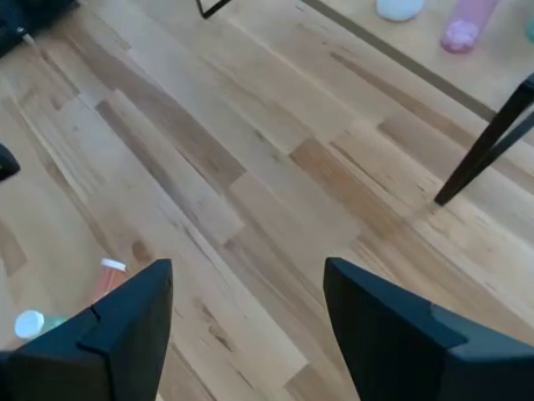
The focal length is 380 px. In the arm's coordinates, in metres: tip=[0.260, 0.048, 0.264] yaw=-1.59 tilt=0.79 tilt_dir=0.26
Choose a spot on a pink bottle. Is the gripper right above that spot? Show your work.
Pink bottle: at (462, 34)
Spot straight below the gripper: (309, 338)
Offset right in the image ≈ 0.128 m
Offset up in the image ≈ 0.189 m
Image right, in the arm's axes = (cos(yaw), sin(yaw)) = (cos(-1.59), sin(-1.59)) = (-0.019, -1.000)
Image up, in the arm's axes = (-sin(yaw), cos(yaw)) = (1.000, -0.019)
Move = offset right × image right + offset up × image up = 0.128 × (-0.019, -1.000) + 0.189 × (1.000, -0.019) = (0.187, -0.132) m
Target = tip + move = (0.260, 0.048) + (0.187, -0.132) = (0.447, -0.084) m
Length of the move = √(0.187² + (-0.132)²) = 0.229 m
Lined up (within 0.02 m)? 0.229 ≥ 0.02, so no
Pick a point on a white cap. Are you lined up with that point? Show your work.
White cap: at (29, 322)
Spot straight below the gripper: (309, 338)
Offset right in the image ≈ -0.257 m
Offset up in the image ≈ 0.012 m
Image right, in the arm's axes = (cos(yaw), sin(yaw)) = (cos(-1.59), sin(-1.59)) = (-0.019, -1.000)
Image up, in the arm's axes = (-sin(yaw), cos(yaw)) = (1.000, -0.019)
Move = offset right × image right + offset up × image up = -0.257 × (-0.019, -1.000) + 0.012 × (1.000, -0.019) = (0.017, 0.257) m
Target = tip + move = (0.260, 0.048) + (0.017, 0.257) = (0.277, 0.305) m
Length of the move = √(0.017² + 0.257²) = 0.258 m
Lined up (within 0.02 m)? 0.258 ≥ 0.02, so no
